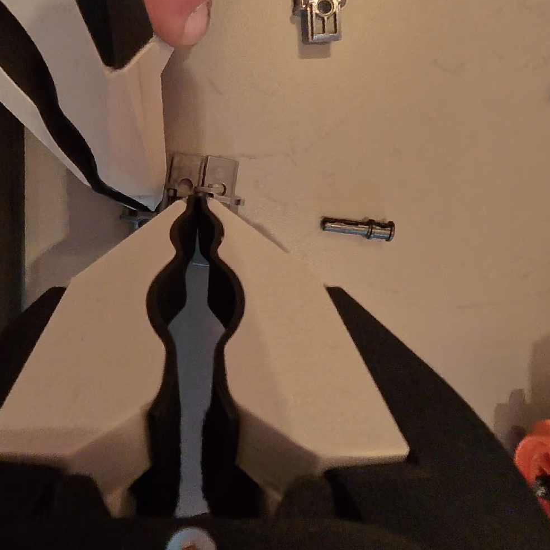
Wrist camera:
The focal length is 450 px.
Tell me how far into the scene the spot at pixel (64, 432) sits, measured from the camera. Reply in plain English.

Around 0.063 meters.

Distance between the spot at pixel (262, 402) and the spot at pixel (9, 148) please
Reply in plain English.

Around 0.124 meters.

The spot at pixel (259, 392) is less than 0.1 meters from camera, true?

yep

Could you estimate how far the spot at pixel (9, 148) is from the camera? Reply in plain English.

Roughly 0.136 meters from the viewpoint.

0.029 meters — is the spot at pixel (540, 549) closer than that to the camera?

nope

